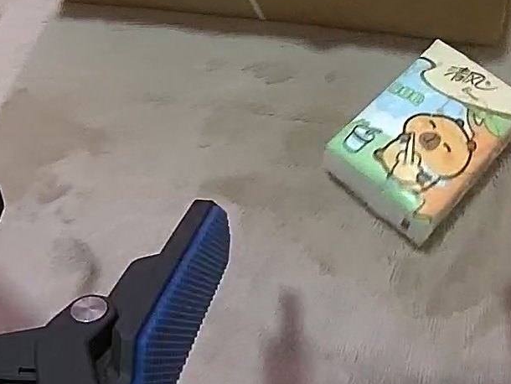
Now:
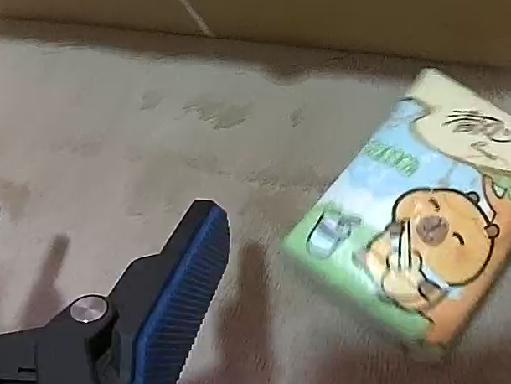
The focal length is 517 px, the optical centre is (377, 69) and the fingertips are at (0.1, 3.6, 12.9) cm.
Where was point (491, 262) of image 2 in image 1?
[469, 167]
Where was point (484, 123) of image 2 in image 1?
[472, 76]
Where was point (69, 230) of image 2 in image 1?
[145, 162]
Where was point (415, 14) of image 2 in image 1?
[421, 2]
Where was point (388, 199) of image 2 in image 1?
[401, 119]
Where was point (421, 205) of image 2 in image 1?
[423, 124]
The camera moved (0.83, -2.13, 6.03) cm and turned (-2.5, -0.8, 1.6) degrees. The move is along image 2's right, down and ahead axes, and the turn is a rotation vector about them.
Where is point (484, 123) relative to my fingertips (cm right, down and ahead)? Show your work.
Same point in image 1: (472, 76)
Lens distortion: small
Corrected for the turn = (472, 76) rotated by (2.5, 0.8, -1.6) degrees = (479, 51)
Disparity in y = 51 - 123 = -72 px
Pixels from centre = 51 - 69 = -18 px
Depth = (focal length * move down - pixels from centre * move ahead) / disparity = (517 * (-2.13) - (-18) * 6.03) / (-72) = (-1101.21 - (-108.54)) / (-72) = -992.67 / (-72) = 13.8 cm
Right of the camera = (x - centre x) * depth / focal length = (484 - 377) * 13.8 / 517 = 2.9 cm
Down from the camera = (y - centre y) * depth / focal length = (123 - 69) * 13.8 / 517 = 1.4 cm
From the fingertips = (right, down, depth) - fingertips = (2.9, 1.4, 13.8) - (0.1, 3.6, 12.9) = (2.8, -2.2, 0.9) cm
Would closing now pinch that exact spot? no
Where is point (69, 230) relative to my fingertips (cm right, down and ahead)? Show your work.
Same point in image 1: (145, 162)
Lens distortion: too large to triangulate
Estimated depth ≈ 14.8 cm
Right of the camera ≈ -10.5 cm
Down from the camera ≈ 5.5 cm
From the fingertips = (right, down, depth) - fingertips = (-10.5, 5.5, 14.8) - (0.1, 3.6, 12.9) = (-10.6, 1.9, 1.9) cm
Would closing now pinch that exact spot? no
